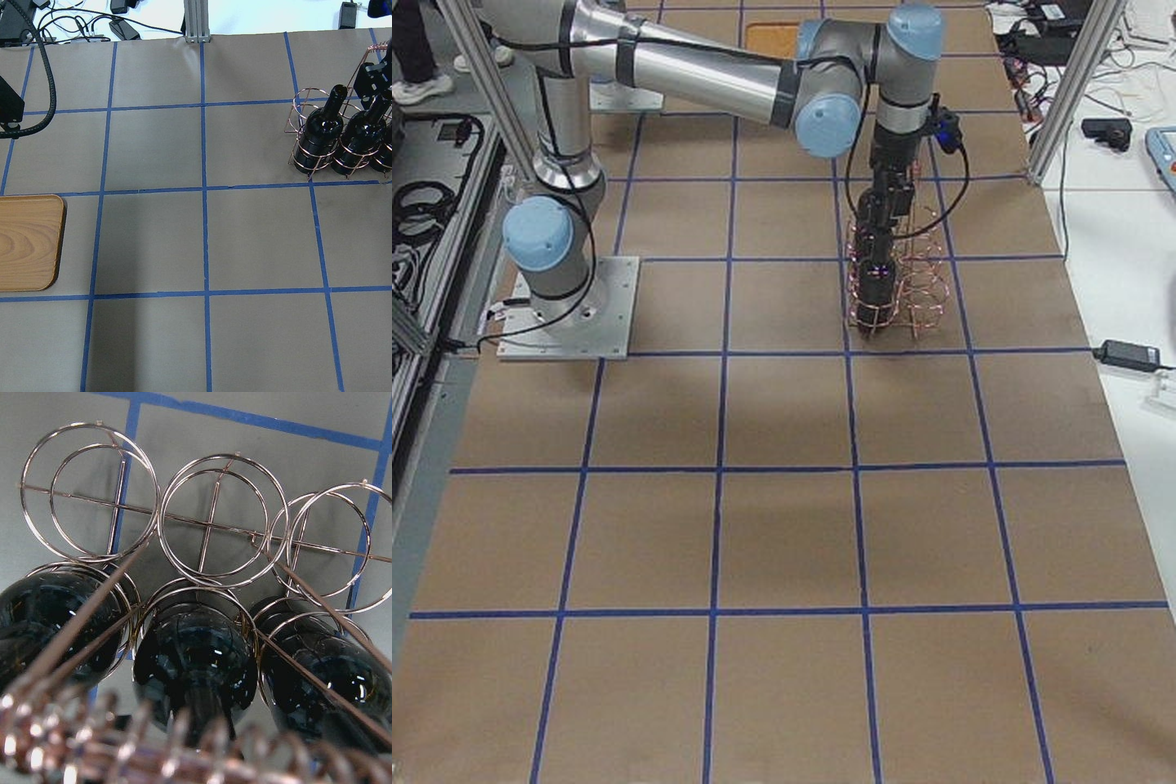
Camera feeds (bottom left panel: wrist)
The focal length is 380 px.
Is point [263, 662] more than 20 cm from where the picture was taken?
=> Yes
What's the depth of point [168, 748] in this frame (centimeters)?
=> Approx. 12.0 cm
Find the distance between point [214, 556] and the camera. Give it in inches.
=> Approx. 14.0 in
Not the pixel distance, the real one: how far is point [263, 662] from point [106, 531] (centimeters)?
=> Approx. 19.2 cm
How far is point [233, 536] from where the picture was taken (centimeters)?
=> Approx. 35.4 cm
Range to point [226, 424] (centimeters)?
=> Approx. 33.9 cm
